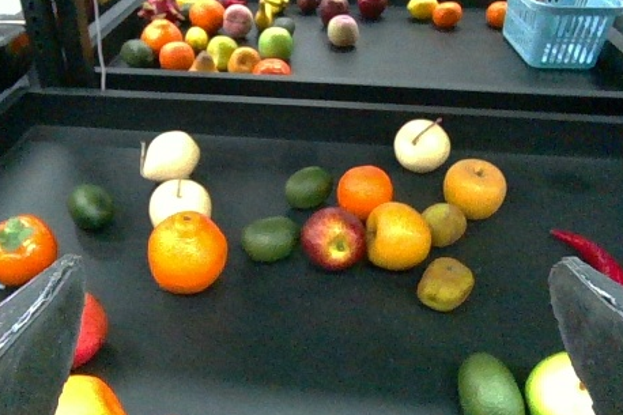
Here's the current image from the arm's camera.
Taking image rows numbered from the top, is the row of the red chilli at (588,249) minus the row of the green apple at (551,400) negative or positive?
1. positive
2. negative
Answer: 2.
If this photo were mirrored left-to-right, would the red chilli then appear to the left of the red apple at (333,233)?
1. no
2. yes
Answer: 2.
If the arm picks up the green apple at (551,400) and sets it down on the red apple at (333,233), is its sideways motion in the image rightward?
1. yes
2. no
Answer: 2.
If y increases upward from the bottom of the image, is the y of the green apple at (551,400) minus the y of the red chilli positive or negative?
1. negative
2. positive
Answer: 1.
